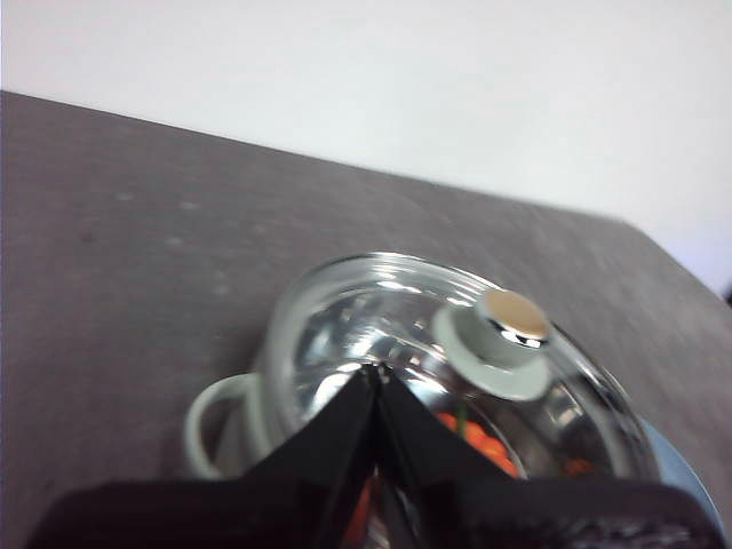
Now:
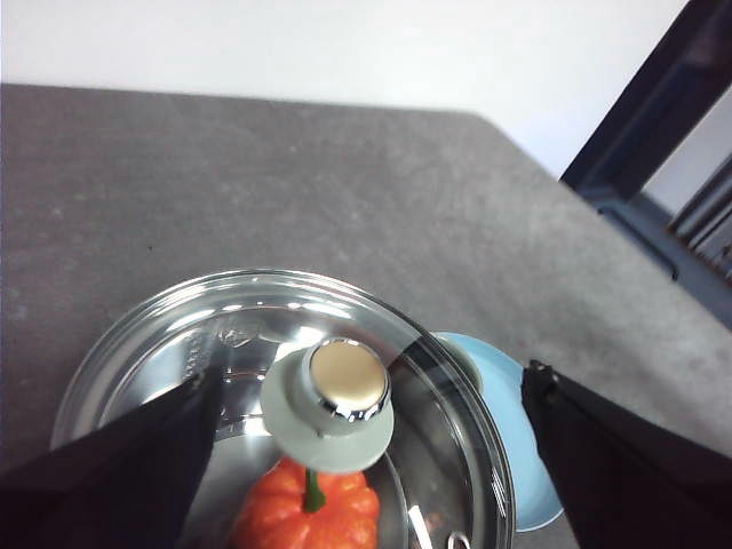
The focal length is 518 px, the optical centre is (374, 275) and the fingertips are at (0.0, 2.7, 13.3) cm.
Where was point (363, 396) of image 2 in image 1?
[527, 330]
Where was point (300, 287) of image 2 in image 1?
[457, 285]
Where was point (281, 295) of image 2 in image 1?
[442, 288]
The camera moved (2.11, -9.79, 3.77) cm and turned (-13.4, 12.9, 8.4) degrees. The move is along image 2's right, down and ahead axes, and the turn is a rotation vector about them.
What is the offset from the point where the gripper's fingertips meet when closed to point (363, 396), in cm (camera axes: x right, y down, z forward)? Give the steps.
Match in image 1: (527, 330)
Lens distortion: small
With the camera's turn undone = (527, 330) rotated by (13.4, -12.9, -8.4) degrees = (404, 195)
Shift in y = 195 - 396 = -201 px
Pixels from centre = 195 - 275 = -80 px
Depth = (focal length × move down - pixels from centre × move ahead) / shift = (518 × (-9.79) - (-80) × 3.77) / (-201) = (-5071.22 - (-301.6)) / (-201) = -4769.62 / (-201) = 23.7 cm
Right of the camera = (x - centre x) × depth / focal length = (363 - 374) × 23.7 / 518 = -0.5 cm
Down from the camera = (y - centre y) × depth / focal length = (396 - 275) × 23.7 / 518 = 5.5 cm
From the fingertips = (right, down, depth) - fingertips = (-0.5, 5.5, 23.7) - (0.0, 2.7, 13.3) = (-0.5, 2.8, 10.4) cm
If I closed now, would that point be between the fingertips? no
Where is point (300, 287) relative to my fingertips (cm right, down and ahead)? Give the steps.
Match in image 1: (457, 285)
Lens distortion: small
With the camera's turn undone = (457, 285) rotated by (13.4, -12.9, -8.4) degrees = (332, 159)
Shift in y = 159 - 287 = -128 px
Pixels from centre = 159 - 275 = -116 px
Depth = (focal length × move down - pixels from centre × move ahead) / shift = (518 × (-9.79) - (-116) × 3.77) / (-128) = (-5071.22 - (-437.32)) / (-128) = -4633.9 / (-128) = 36.2 cm
Right of the camera = (x - centre x) × depth / focal length = (300 - 374) × 36.2 / 518 = -5.2 cm
Down from the camera = (y - centre y) × depth / focal length = (287 - 275) × 36.2 / 518 = 0.8 cm
From the fingertips = (right, down, depth) - fingertips = (-5.2, 0.8, 36.2) - (0.0, 2.7, 13.3) = (-5.2, -1.9, 22.9) cm
If I closed now, would that point be between the fingertips? no
